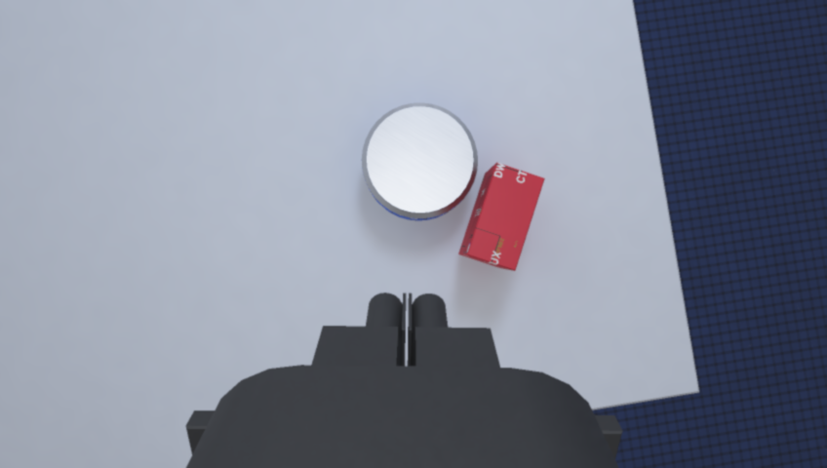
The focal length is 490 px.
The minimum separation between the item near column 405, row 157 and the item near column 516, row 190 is 0.9 centimeters.
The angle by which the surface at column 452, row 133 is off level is 0 deg.
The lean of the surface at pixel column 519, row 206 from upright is 90 deg.
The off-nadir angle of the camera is 2 deg.
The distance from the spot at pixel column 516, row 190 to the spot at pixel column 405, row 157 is 8.2 centimeters.
